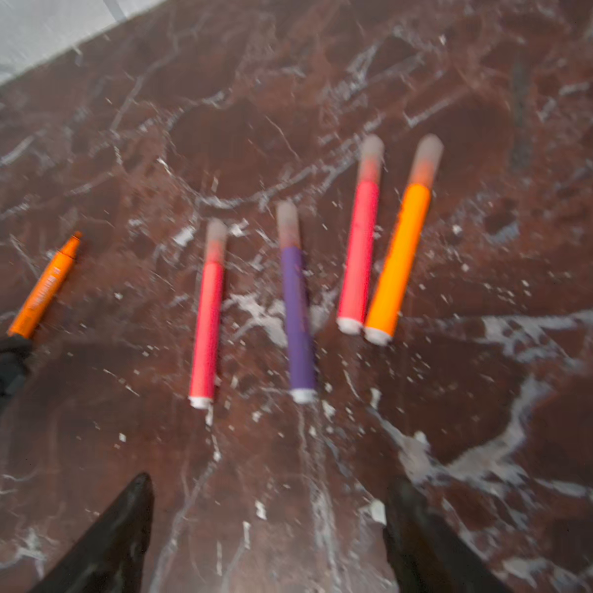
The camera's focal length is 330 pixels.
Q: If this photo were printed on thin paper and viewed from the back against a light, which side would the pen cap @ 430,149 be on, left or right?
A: left
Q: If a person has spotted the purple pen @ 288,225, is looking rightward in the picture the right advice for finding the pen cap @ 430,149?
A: yes
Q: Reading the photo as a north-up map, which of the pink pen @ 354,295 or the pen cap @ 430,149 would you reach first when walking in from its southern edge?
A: the pink pen
